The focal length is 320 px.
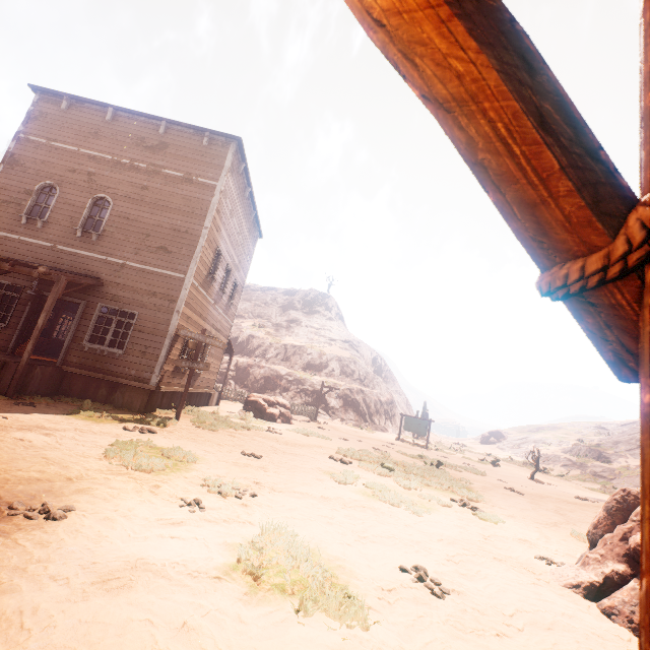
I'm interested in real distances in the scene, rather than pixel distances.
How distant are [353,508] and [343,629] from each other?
12.0 ft

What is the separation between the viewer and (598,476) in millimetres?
25578

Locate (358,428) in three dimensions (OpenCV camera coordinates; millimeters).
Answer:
(2693, 8410, 26516)

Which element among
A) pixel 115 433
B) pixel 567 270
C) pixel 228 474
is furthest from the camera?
pixel 115 433

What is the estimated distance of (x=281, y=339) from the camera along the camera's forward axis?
134ft

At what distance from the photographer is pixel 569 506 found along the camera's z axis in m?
12.0

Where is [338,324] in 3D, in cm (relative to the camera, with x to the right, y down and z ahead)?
(235, -9, 5559)

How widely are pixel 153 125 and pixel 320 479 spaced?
48.0 feet

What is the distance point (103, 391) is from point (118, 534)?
9.14 metres

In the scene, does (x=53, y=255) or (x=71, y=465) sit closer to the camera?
(x=71, y=465)

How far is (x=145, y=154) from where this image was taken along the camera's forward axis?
42.1ft

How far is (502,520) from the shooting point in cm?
772

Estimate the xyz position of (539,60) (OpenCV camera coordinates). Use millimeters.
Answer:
(361, -444, 546)

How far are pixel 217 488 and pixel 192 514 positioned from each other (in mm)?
1225

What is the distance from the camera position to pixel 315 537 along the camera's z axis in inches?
179

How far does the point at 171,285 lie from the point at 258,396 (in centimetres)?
917

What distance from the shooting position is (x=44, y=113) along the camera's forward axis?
1285 cm

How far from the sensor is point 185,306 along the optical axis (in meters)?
12.1

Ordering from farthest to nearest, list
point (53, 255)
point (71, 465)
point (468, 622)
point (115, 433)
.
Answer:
1. point (53, 255)
2. point (115, 433)
3. point (71, 465)
4. point (468, 622)

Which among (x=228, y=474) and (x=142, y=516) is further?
(x=228, y=474)

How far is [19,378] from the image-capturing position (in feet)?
29.8

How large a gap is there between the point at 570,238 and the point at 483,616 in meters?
4.58

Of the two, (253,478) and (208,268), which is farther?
(208,268)
